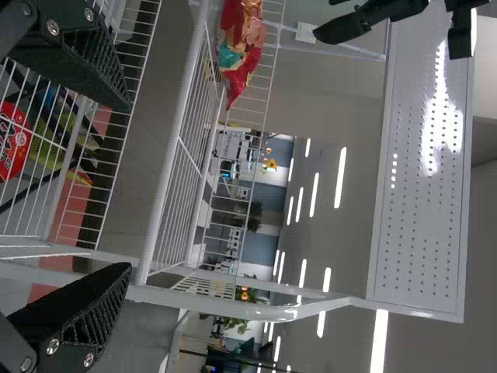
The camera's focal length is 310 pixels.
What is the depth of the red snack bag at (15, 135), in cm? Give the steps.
Actual span ≈ 11.7 cm
Opposite edges: (15, 109), (15, 176)
Apparent span = 176 - 109 = 67 px
Depth = focal length × actual span / apparent span = 310 × 11.7 / 67 = 54.1 cm
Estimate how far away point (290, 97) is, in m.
1.859
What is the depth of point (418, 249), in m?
0.592
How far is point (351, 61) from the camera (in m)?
1.771
